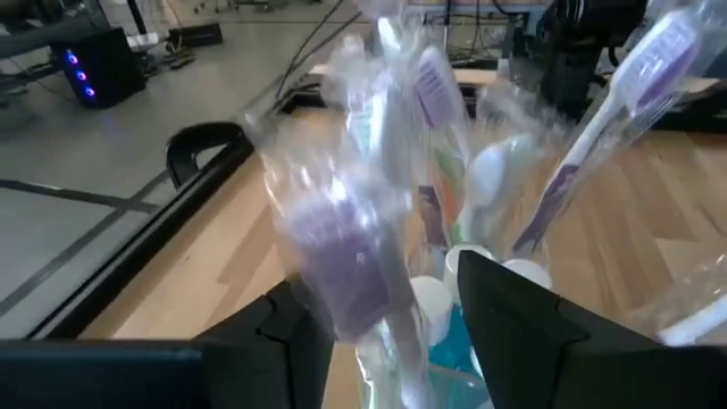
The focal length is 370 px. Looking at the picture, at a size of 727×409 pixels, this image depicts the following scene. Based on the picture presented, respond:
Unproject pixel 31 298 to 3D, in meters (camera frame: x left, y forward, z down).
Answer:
(1.281, 1.394, 0.347)

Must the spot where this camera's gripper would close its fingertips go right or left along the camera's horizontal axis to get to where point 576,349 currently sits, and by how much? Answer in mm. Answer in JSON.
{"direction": "right", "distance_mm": 22}

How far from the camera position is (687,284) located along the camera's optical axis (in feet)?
0.865

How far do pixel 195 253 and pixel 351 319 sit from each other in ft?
0.925

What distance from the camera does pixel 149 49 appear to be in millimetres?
3424

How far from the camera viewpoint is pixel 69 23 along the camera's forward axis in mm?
2801

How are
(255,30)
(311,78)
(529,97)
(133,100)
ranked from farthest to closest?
(255,30) > (133,100) > (311,78) > (529,97)

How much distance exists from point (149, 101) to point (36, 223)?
4.886 ft

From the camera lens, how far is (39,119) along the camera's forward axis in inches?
108.25

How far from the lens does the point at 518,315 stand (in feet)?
0.232

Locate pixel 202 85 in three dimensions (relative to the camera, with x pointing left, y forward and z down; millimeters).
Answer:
(1385, 3107, -1036)

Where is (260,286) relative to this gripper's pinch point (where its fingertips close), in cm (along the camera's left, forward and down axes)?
(9.3, 17.9, 4.3)

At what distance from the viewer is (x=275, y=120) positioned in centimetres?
50.3

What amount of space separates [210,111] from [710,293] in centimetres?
289.7

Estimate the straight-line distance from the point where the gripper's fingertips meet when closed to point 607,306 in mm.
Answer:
220

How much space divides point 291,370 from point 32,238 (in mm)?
2223

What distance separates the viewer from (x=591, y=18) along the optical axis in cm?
37.4

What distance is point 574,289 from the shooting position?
10.50 inches

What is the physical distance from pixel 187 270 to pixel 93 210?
1931mm

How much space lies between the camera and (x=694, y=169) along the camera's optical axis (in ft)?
1.221

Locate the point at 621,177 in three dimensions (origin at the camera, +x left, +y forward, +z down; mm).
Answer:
(-259, 368, -30)

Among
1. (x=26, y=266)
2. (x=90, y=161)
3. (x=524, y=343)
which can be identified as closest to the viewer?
(x=524, y=343)

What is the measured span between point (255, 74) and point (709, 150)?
3.363m

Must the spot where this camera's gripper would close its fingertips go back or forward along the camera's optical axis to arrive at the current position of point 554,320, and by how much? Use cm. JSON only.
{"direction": "back", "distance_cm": 4.5}

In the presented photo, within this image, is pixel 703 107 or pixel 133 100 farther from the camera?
pixel 133 100

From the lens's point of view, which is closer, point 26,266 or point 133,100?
point 26,266
